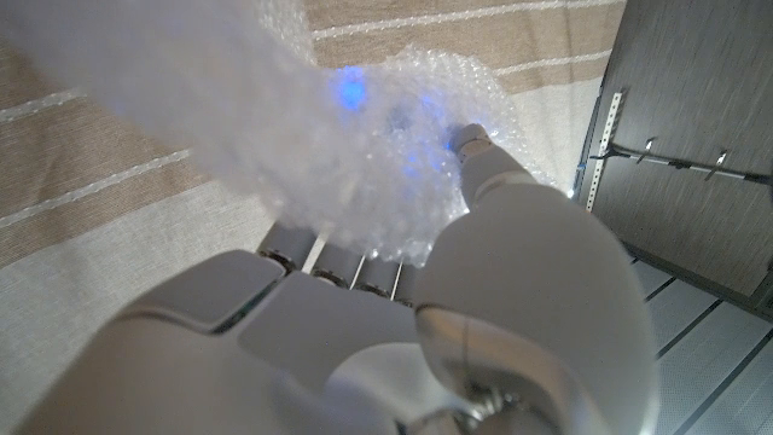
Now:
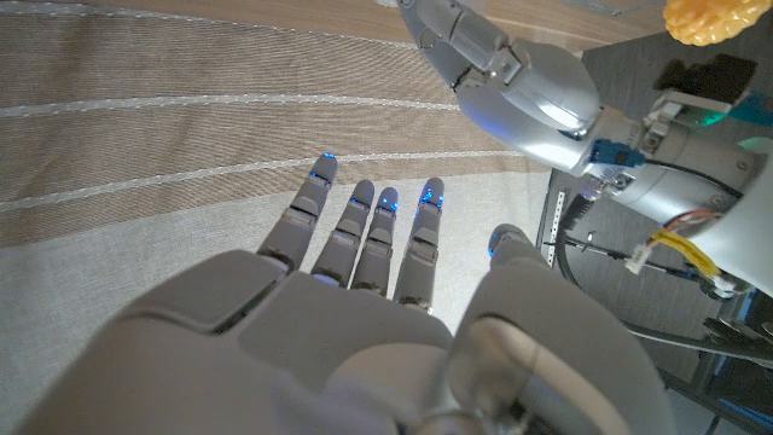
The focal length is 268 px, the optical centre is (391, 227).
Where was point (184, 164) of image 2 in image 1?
[176, 143]
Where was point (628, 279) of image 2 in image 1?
[692, 191]
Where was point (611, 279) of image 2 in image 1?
[670, 192]
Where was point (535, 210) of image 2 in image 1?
[579, 129]
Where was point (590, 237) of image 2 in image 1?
[648, 145]
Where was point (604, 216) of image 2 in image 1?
[671, 117]
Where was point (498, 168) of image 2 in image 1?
[532, 84]
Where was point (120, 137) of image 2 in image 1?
[105, 125]
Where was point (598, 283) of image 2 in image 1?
[653, 197]
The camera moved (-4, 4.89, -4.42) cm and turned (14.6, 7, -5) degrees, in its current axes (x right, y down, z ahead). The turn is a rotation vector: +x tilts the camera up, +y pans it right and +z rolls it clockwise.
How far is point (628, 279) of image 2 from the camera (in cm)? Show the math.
Match in image 1: (692, 191)
Lens distortion: small
Without the rotation = (692, 191) rotated by (-14.6, -7, 5) degrees = (628, 282)
Disparity in y = 282 − 279 = 3 px, too small to triangulate
Depth by eye ≈ 169.0 cm
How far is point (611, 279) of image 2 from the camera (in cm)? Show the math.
Match in image 1: (670, 192)
Lens distortion: small
Without the rotation = (670, 192) rotated by (-14.6, -7, 5) degrees = (610, 282)
Disparity in y = 282 − 279 = 3 px, too small to triangulate
Depth by eye ≈ 176.9 cm
